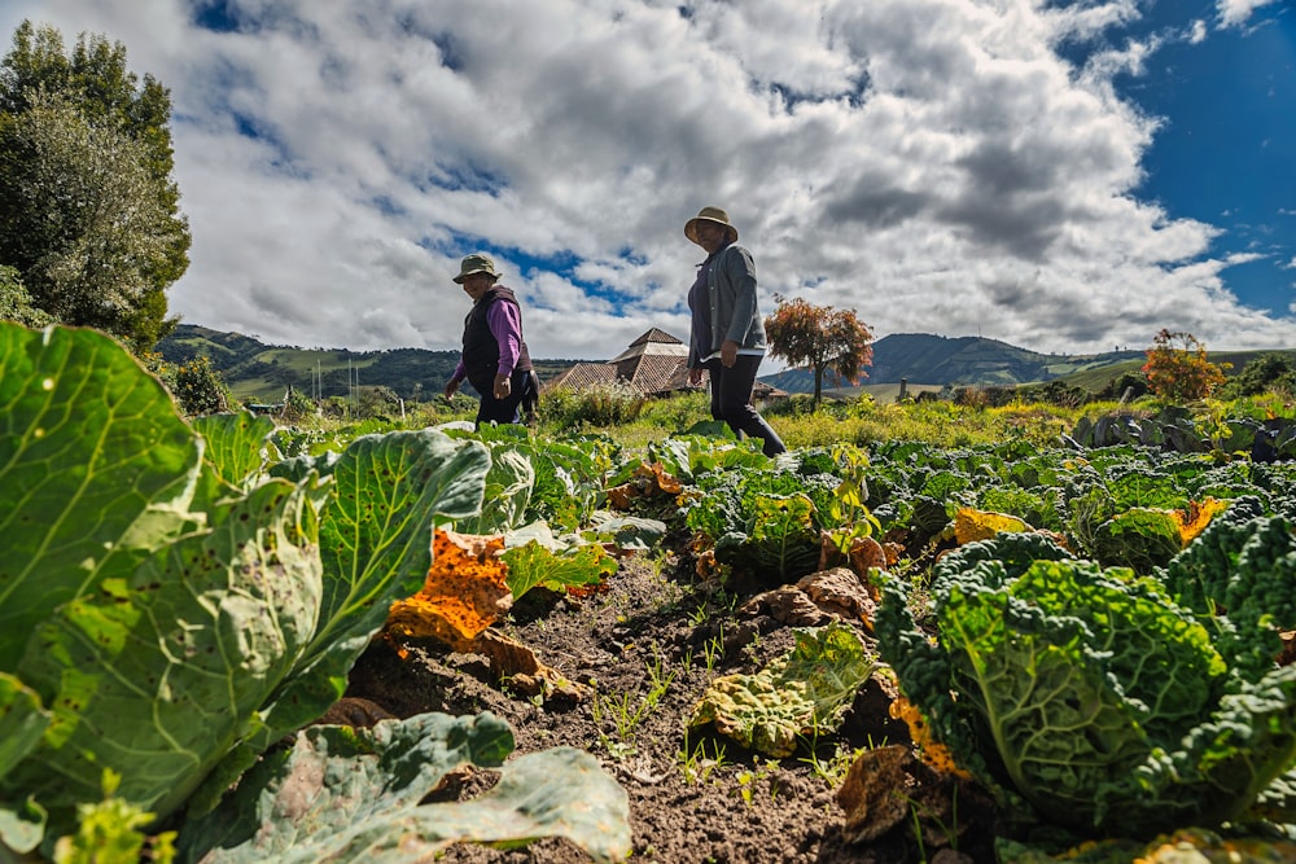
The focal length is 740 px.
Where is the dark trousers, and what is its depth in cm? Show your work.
Location: (740, 400)
Endpoints: (718, 358), (767, 455)
Apparent size = √((767 - 718)² + (455 - 358)²) = 109 px
Actual size ≈ 70.1 cm
Distance from the camera = focal length × actual size / apparent size = 740 × 70.1 / 109 = 475.9 cm
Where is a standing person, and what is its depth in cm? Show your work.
Location: (726, 327)
Endpoints: (708, 207), (765, 454)
Apparent size = √((765 - 708)² + (454 - 207)²) = 253 px
Actual size ≈ 159.4 cm
Distance from the camera = focal length × actual size / apparent size = 740 × 159.4 / 253 = 466.2 cm
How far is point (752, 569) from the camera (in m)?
2.774
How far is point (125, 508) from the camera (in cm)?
136.2
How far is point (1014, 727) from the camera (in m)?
1.559
